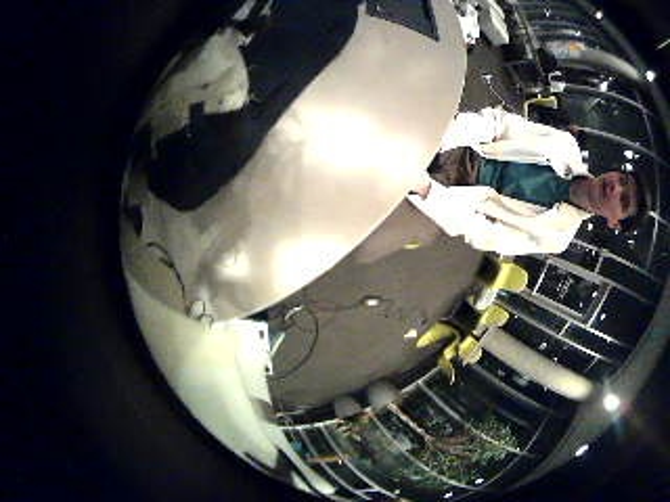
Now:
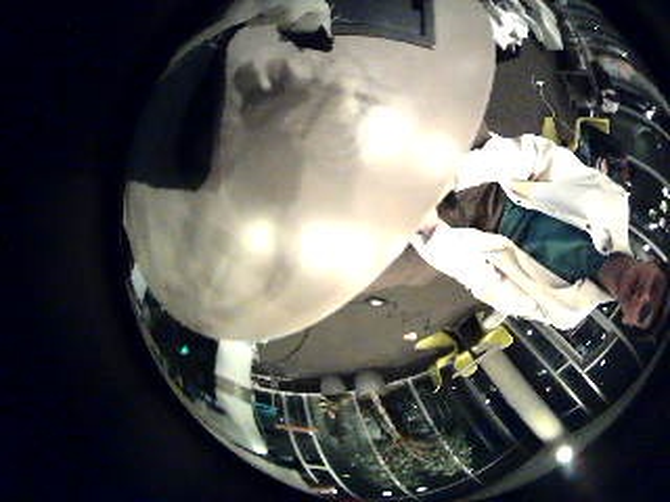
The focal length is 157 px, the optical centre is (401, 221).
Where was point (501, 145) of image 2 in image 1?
[469, 117]
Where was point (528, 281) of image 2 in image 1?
[515, 217]
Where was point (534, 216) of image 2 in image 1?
[505, 166]
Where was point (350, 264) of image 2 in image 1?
[406, 158]
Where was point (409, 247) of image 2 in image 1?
[411, 206]
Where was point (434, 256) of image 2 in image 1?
[432, 211]
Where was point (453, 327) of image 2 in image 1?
[448, 316]
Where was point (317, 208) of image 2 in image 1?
[389, 106]
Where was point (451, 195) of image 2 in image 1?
[436, 159]
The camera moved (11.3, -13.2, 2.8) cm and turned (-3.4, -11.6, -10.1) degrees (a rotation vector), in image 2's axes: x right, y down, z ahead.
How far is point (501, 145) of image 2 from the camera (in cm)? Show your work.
In image 1: (469, 117)
Lens distortion: too large to triangulate
Depth ≈ 34.2 cm
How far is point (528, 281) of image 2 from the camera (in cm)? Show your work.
In image 1: (515, 217)
Lens distortion: too large to triangulate
Depth ≈ 34.1 cm
